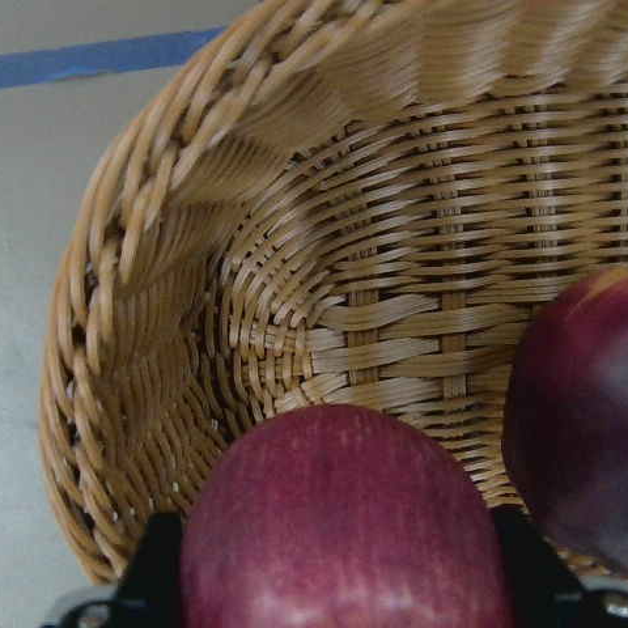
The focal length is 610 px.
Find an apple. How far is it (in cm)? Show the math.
Location: (603, 411)
Edge pixels: (603, 270), (603, 561)
Apparent span = 561 - 270 = 291 px
Physical span ≈ 8.7 cm
Distance = focal length × physical span / apparent span = 610 × 8.7 / 291 = 18.2 cm
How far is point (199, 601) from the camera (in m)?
0.117
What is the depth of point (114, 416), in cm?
17.2
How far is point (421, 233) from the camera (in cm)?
21.5
